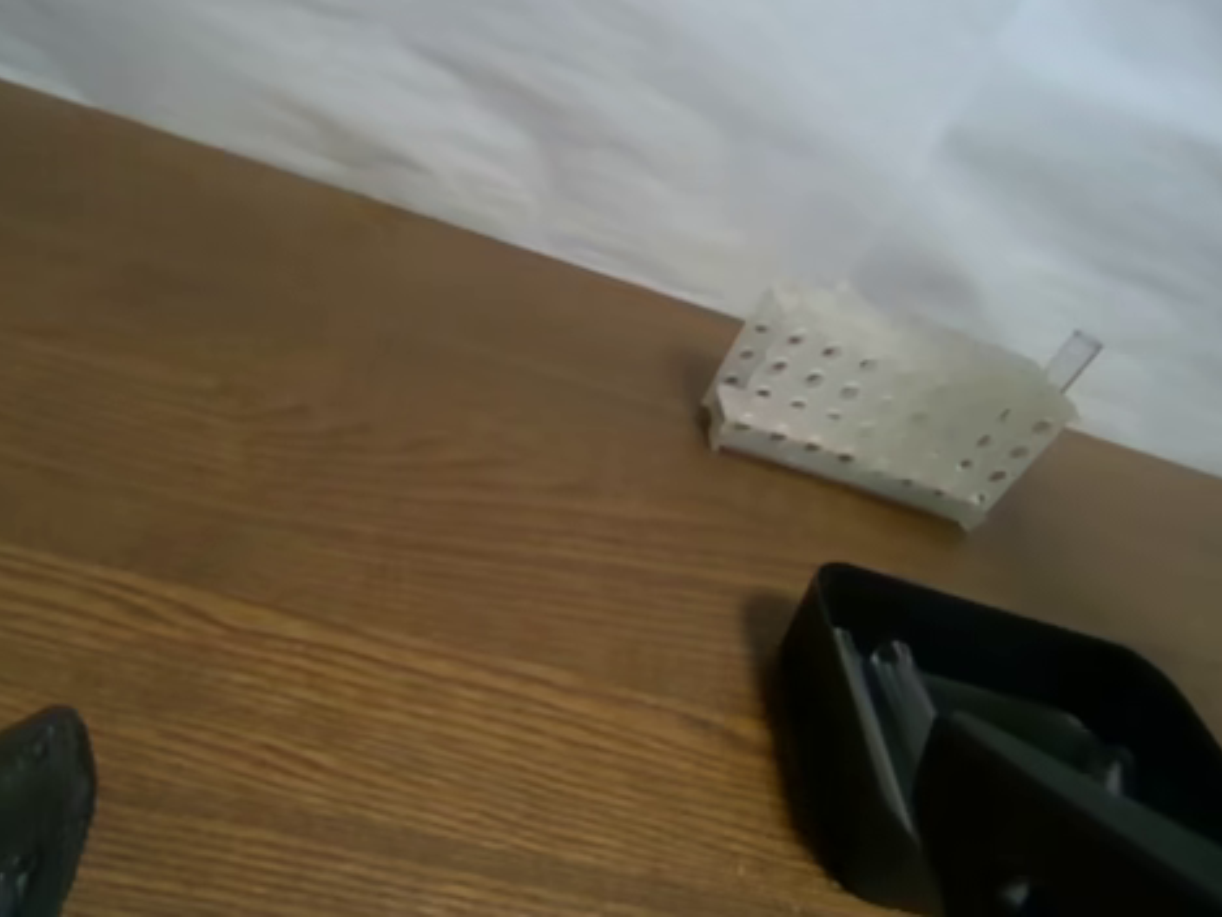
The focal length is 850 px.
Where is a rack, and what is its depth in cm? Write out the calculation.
Pixel: (887, 412)
Edges: (733, 346), (1051, 439)
Apparent size = √((1051 − 733)² + (439 − 346)²) = 331 px
Real size ≈ 18.7 cm
Distance from the camera = focal length × real size / apparent size = 850 × 18.7 / 331 = 48.0 cm
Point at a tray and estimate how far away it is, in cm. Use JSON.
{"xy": [1038, 759], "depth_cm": 8.3}
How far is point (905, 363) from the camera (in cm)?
45.4
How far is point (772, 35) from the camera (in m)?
0.53
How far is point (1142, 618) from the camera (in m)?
0.50
